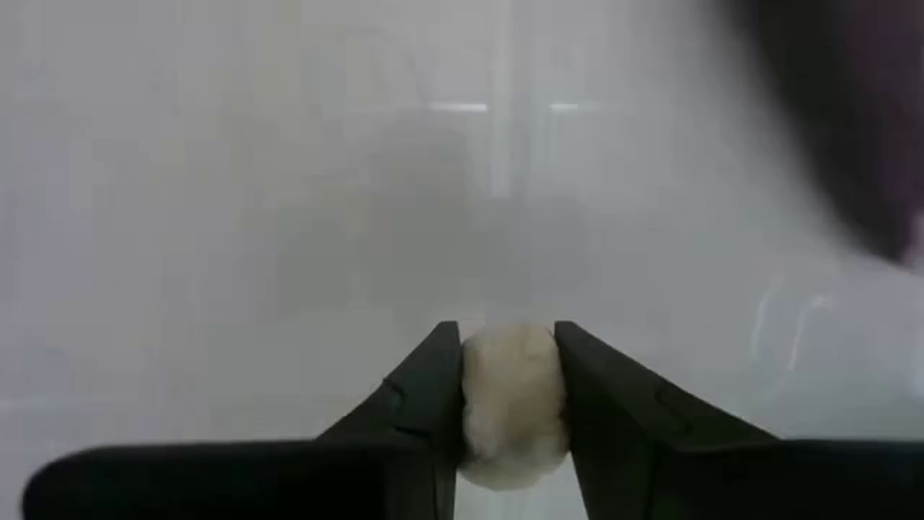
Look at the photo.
Q: need width of the pale garlic bulb at (508, 412)
Tell me briefly.
A: The pale garlic bulb at (508, 412): about 1.9cm.
Q: What's the overall length of the pale garlic bulb at (508, 412)? Tell me briefly.
A: Looks like 3.1cm.
